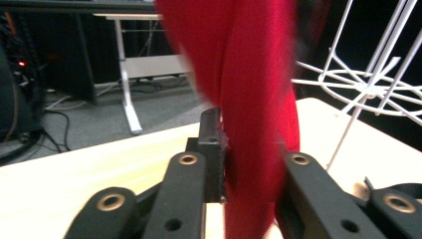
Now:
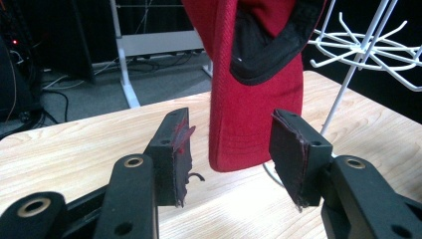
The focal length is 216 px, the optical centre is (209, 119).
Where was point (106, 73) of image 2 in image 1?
[109, 94]
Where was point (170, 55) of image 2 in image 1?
[173, 76]
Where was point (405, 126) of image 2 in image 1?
[417, 161]
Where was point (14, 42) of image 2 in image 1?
[21, 64]
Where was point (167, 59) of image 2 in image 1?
[170, 80]
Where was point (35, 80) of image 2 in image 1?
[37, 100]
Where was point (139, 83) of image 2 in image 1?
[141, 104]
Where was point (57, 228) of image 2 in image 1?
on the gripper
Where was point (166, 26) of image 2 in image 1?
[169, 49]
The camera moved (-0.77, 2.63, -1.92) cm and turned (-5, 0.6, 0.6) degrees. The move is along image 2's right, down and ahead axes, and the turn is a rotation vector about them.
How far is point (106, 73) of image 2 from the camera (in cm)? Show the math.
Match in image 1: (109, 94)
Lens distortion: small
Corrected for the turn = (109, 94) rotated by (5, -0.6, -0.6) degrees = (104, 76)
Parallax in y = 76 - 73 = 3 px, too small to triangulate
Depth by eye: about 185.7 cm
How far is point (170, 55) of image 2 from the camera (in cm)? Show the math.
Match in image 1: (173, 76)
Lens distortion: small
Corrected for the turn = (173, 76) rotated by (5, -0.6, -0.6) degrees = (169, 56)
Parallax in x = 169 - 170 = -1 px, too small to triangulate
Depth by eye: about 223.1 cm
